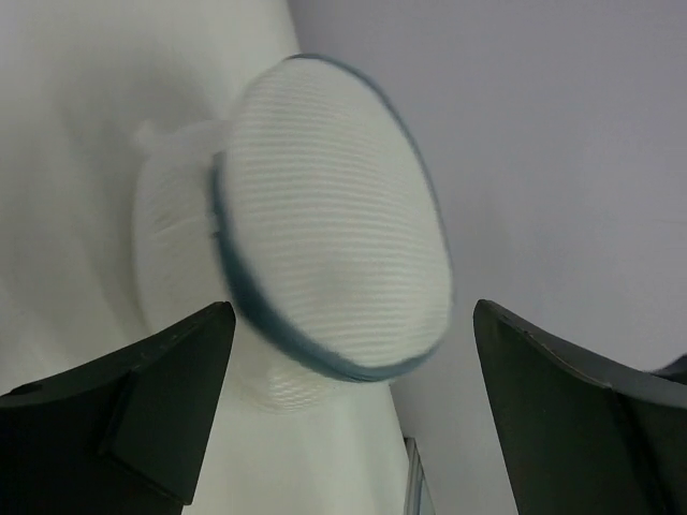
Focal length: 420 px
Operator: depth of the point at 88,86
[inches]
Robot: 7.2 in
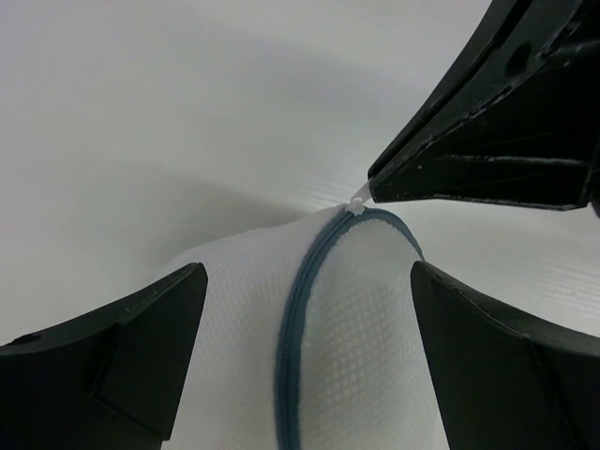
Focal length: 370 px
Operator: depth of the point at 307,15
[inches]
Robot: 14.3 in
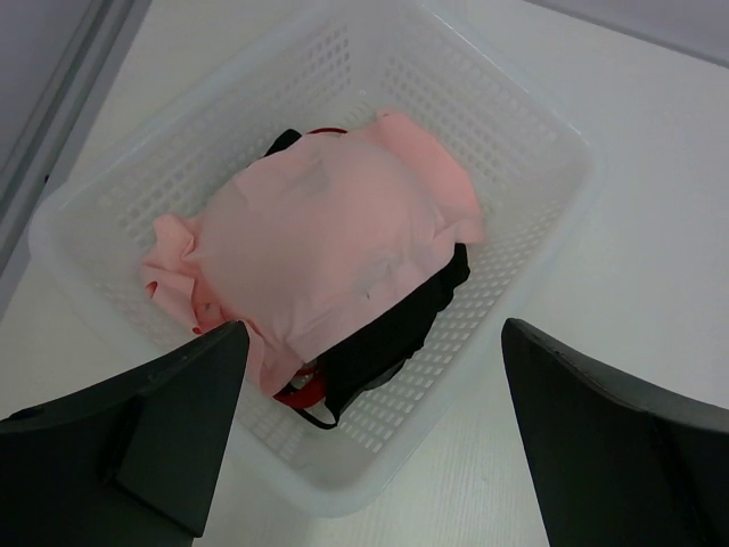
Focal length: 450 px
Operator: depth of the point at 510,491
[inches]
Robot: 14.4 in
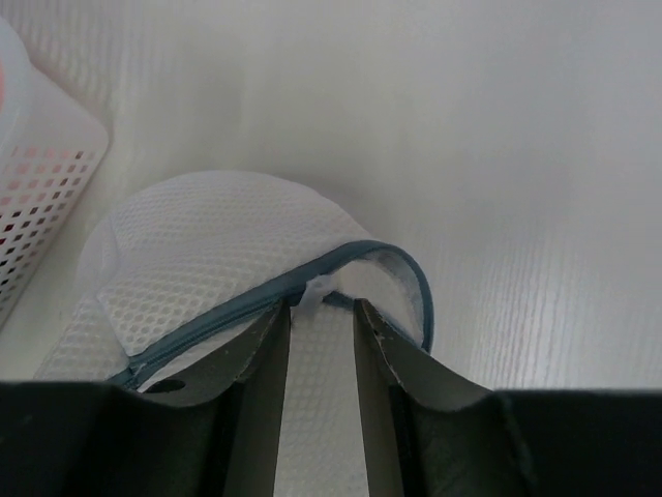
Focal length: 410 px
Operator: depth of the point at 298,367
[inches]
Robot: 5.8 in
